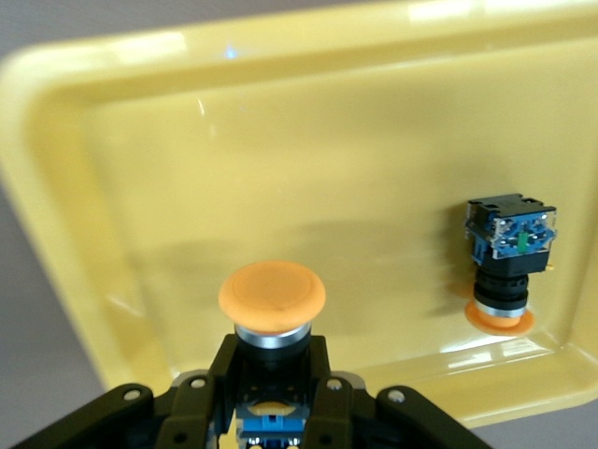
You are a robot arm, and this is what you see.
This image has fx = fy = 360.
Report the point-to-point distance between the yellow-capped button at (x=272, y=301) and pixel (x=320, y=209). Answer in inches. No need to be exact. Answer: 3 inches.
Is it pixel (x=306, y=381) or pixel (x=49, y=241) that's farther from the camera? Answer: Pixel (x=49, y=241).
Find the distance between pixel (x=468, y=231) and the camera. Answer in inches. No need to be exact. Answer: 8 inches.
